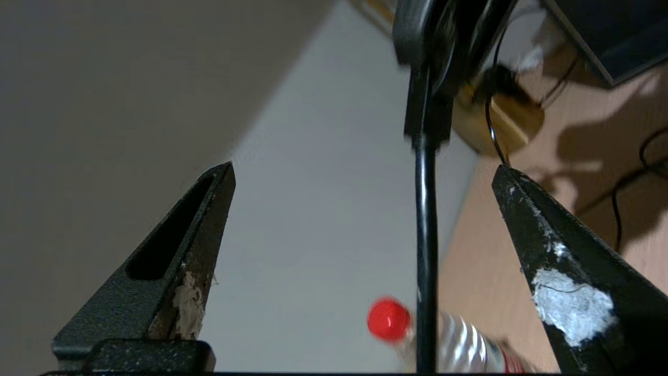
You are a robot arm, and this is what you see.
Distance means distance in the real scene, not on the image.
**Question:** Measure the straight-line distance from the spot at pixel 62,261 to the spot at pixel 336,99.
**Answer:** 41.1 centimetres

**Question:** Measure the spot at pixel 643,11 to the spot at pixel 655,252, straight line.
**Answer:** 30.4 centimetres

**Question:** Which has the larger distance to the camera, the spot at pixel 336,99 or the spot at pixel 133,356?
**Answer:** The spot at pixel 336,99

**Question:** Report the depth difference of the spot at pixel 649,44 with respect to the spot at pixel 88,193.
**Answer:** 6.9 centimetres

